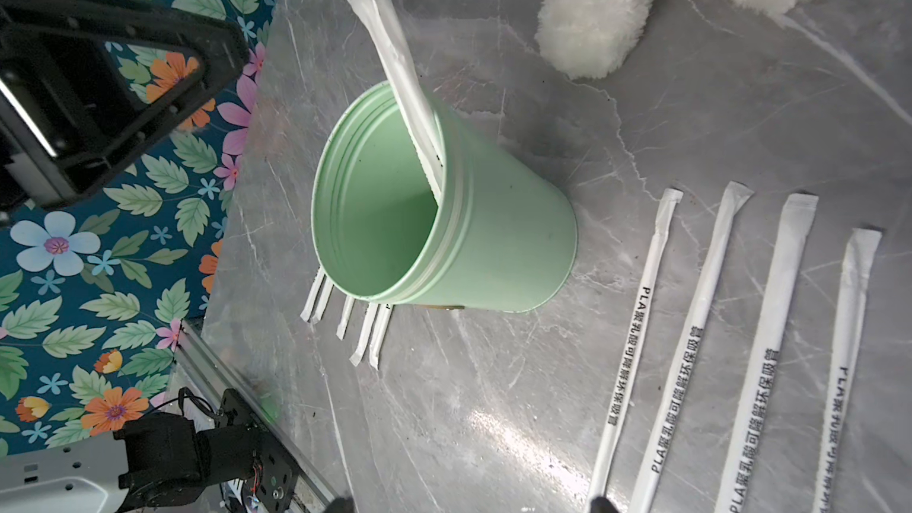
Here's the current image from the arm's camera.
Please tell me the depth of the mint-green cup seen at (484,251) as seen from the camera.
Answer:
210 millimeters.
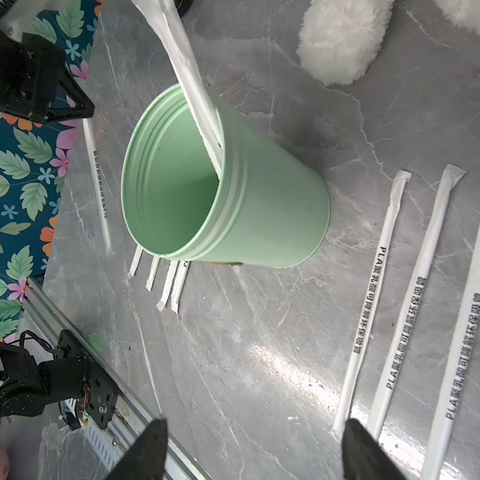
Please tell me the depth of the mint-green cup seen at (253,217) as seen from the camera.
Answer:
201 millimeters.
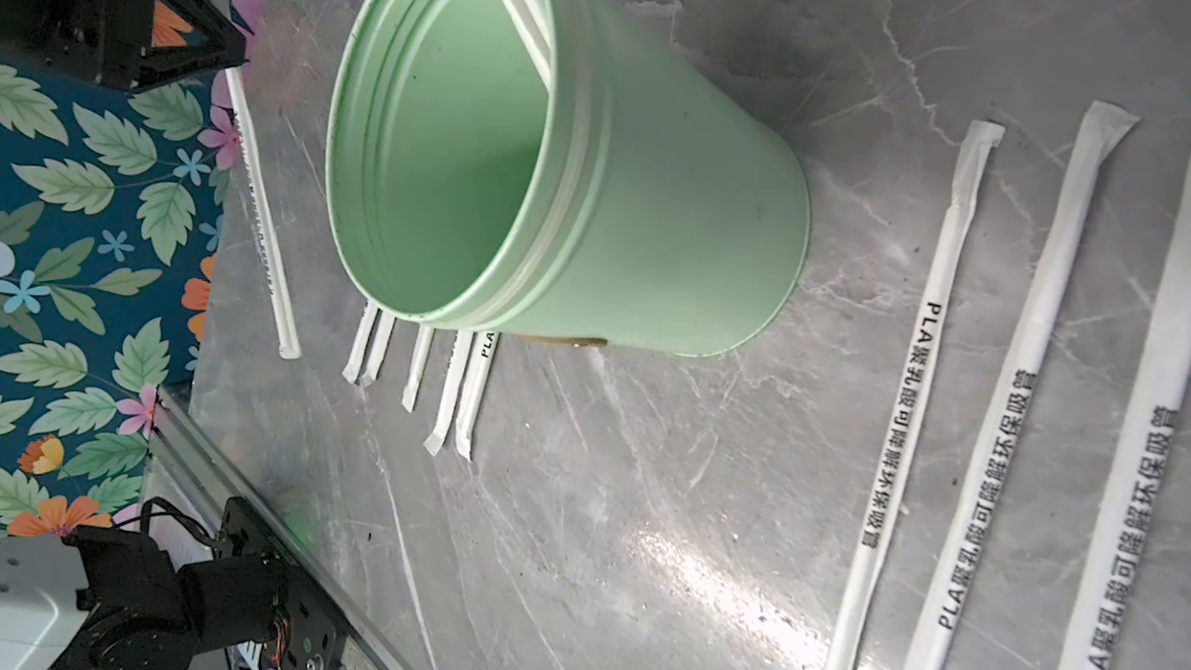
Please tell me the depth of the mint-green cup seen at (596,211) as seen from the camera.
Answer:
169 millimeters.
